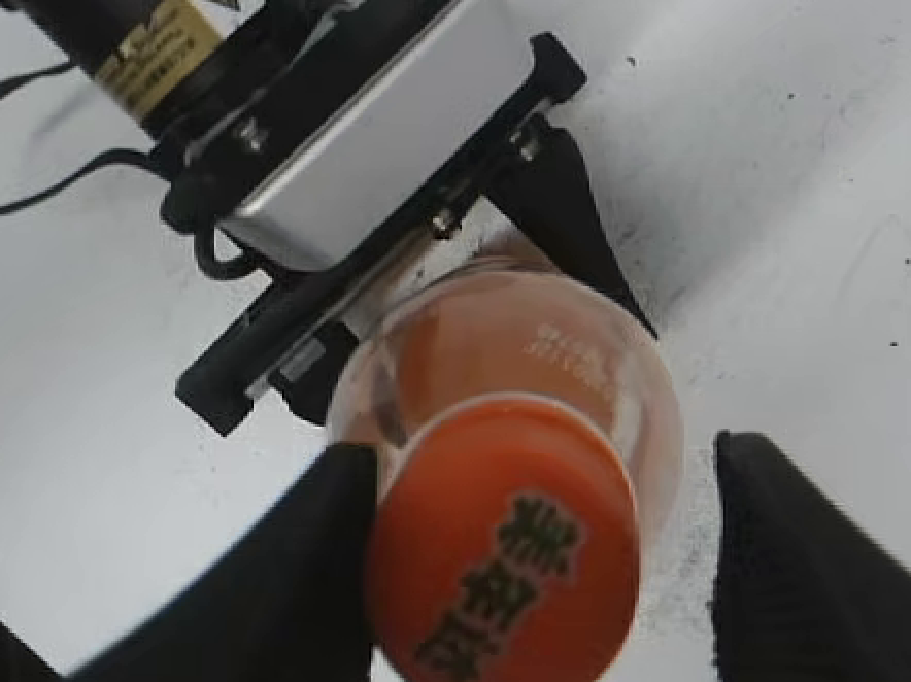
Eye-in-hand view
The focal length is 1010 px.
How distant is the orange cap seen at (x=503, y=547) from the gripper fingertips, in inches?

My estimate: 0.8 in.

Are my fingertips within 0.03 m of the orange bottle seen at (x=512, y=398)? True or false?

True

